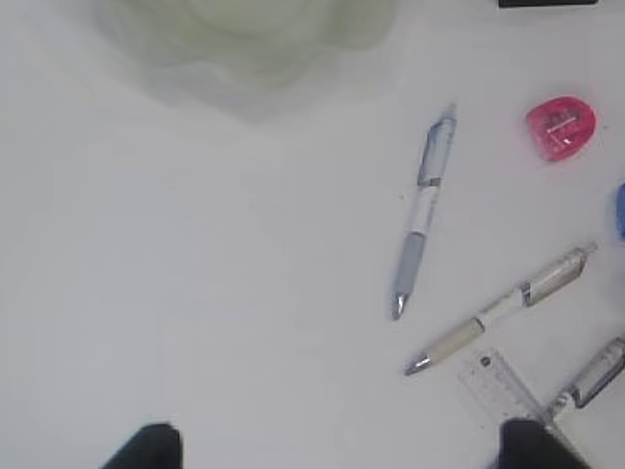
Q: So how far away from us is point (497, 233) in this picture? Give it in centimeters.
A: Close to 51.6 cm.
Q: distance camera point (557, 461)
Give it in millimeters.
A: Roughly 102 mm.
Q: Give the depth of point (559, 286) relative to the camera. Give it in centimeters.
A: About 50.5 cm from the camera.
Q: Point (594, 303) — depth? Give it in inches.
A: Its depth is about 19.9 in.
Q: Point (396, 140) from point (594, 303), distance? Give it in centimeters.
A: approx 16.1 cm
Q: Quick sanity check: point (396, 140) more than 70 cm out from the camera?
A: no
